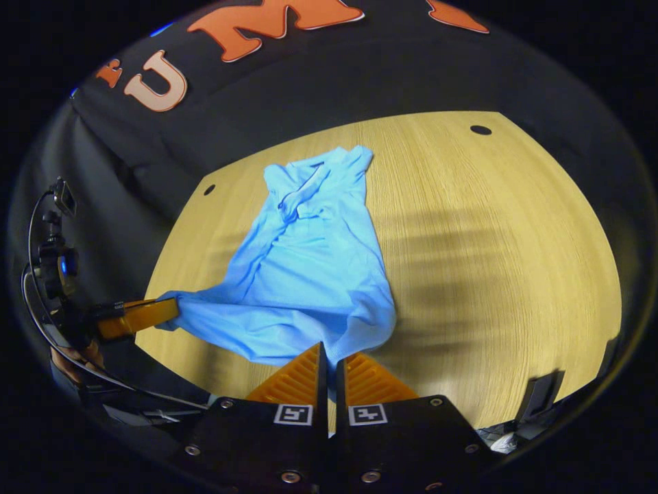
distance camera to the table at (504,261) - 8.1 inches
the shirt at (306,267) distance from lens - 11.8 inches
Euclidean the table at (504,261)–the shirt at (306,267) - 10.5 inches
the surface at (274,158) vs the surface at (271,99) depth delta - 5.1 inches
less depth (the surface at (425,190) vs the surface at (175,188)) - The surface at (425,190)
distance between the surface at (274,158) and the surface at (418,105) - 17.2 inches
farther target (the surface at (283,128), the surface at (510,219)) - The surface at (283,128)
